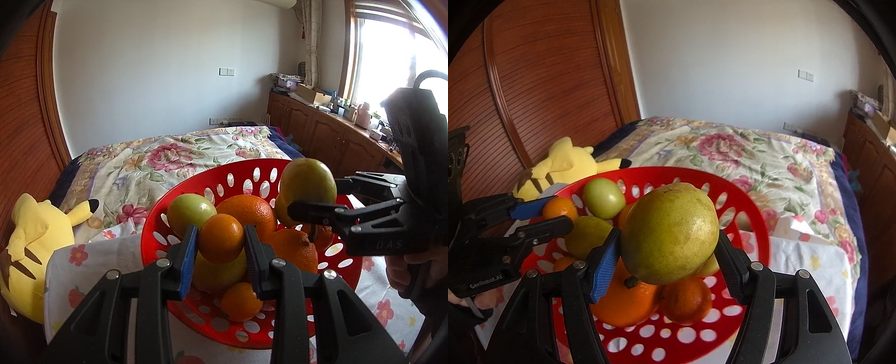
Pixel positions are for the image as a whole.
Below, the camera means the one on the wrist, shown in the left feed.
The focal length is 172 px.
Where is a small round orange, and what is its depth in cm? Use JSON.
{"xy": [221, 238], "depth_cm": 10.0}
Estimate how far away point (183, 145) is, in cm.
101.4
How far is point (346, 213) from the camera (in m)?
0.097
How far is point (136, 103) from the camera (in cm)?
147.5
